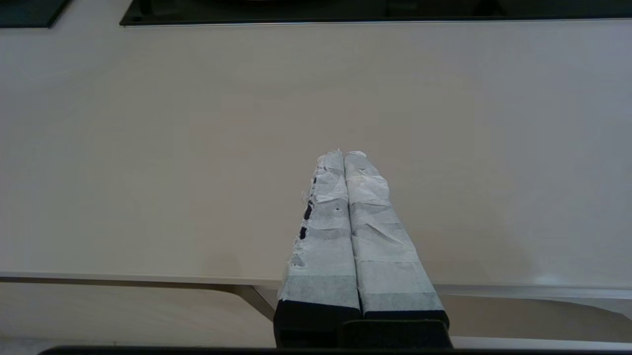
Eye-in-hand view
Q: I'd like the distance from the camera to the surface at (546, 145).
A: About 0.27 metres.
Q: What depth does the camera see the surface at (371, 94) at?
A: About 0.30 metres.
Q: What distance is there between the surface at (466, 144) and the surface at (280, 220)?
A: About 0.17 metres.
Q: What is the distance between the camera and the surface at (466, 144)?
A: About 0.27 metres.
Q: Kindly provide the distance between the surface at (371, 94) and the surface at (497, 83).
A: About 0.12 metres.
